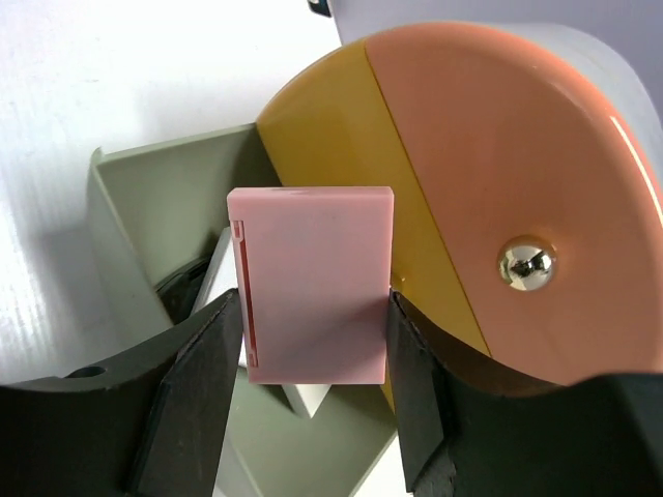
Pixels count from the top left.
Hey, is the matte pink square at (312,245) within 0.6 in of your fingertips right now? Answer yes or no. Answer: no
